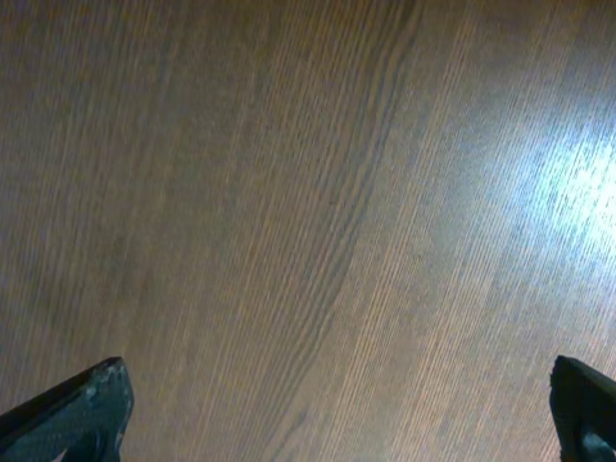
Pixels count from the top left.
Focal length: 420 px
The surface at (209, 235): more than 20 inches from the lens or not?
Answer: nope
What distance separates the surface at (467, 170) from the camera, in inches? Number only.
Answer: 10.9
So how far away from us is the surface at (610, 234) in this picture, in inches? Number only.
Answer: 11.0
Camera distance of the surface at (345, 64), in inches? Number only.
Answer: 10.6
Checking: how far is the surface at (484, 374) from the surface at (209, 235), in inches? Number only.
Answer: 8.6
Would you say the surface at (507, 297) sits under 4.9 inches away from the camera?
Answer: nope
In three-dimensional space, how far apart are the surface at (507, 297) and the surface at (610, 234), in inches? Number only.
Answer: 3.3
